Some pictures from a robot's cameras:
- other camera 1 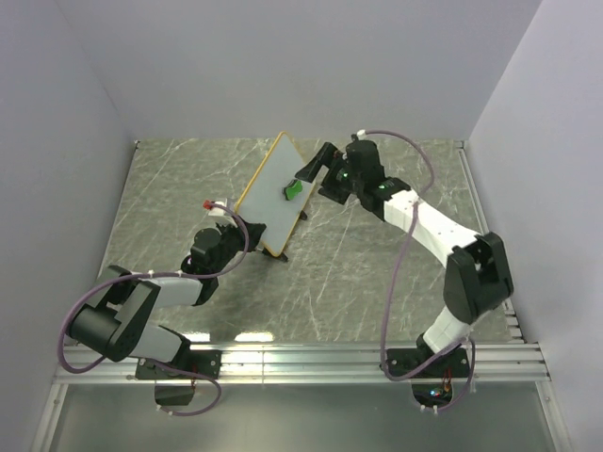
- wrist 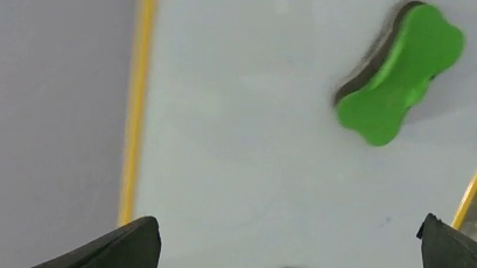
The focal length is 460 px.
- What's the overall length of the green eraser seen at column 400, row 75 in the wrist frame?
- 0.071 meters
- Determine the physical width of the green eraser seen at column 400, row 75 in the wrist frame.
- 0.035 meters
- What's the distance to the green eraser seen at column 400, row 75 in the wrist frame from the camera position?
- 0.234 meters
